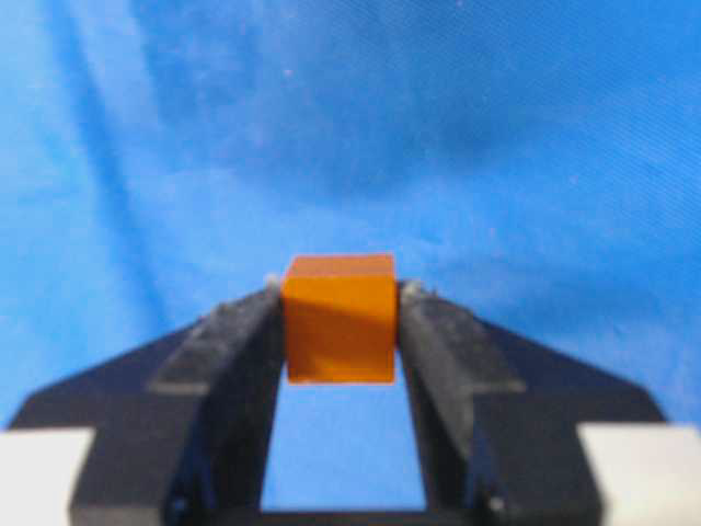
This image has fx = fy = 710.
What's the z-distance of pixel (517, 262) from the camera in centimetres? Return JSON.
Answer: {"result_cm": 22.7}
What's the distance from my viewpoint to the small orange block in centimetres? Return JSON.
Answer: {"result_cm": 15.3}
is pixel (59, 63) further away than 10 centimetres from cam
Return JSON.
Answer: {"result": true}
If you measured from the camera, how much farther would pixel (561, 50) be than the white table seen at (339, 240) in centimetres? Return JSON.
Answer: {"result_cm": null}
